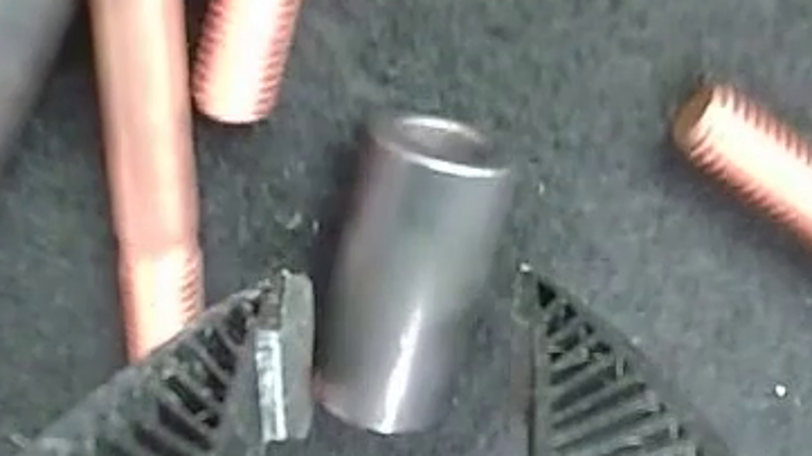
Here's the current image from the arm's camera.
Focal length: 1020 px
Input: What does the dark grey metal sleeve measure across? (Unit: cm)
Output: 1.9 cm
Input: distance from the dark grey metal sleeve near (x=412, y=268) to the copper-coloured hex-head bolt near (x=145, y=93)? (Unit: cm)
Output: 3.8 cm
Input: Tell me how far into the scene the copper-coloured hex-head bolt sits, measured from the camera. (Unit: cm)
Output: 11.8 cm
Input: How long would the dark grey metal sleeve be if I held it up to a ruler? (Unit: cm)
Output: 4.0 cm
